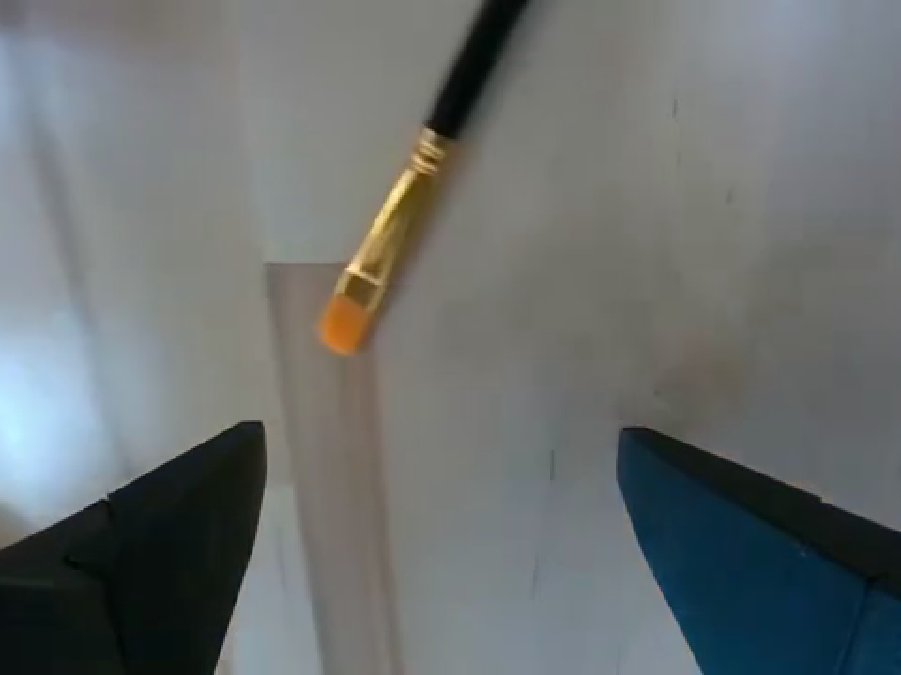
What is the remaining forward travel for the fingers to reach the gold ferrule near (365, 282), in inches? Approximately 0.5 in
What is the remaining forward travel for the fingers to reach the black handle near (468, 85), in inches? Approximately 0.3 in
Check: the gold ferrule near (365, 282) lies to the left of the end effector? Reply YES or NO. YES
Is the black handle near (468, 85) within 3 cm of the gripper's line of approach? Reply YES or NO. NO
